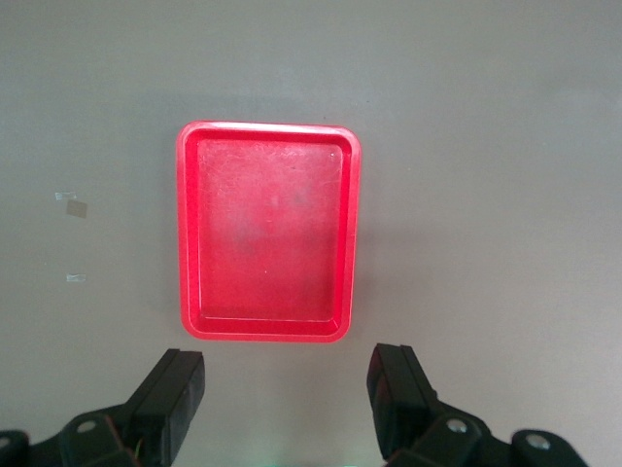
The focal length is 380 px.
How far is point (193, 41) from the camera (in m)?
0.532
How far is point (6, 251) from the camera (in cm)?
58.2
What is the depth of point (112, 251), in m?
0.588
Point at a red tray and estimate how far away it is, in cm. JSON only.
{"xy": [268, 192], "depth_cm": 57.5}
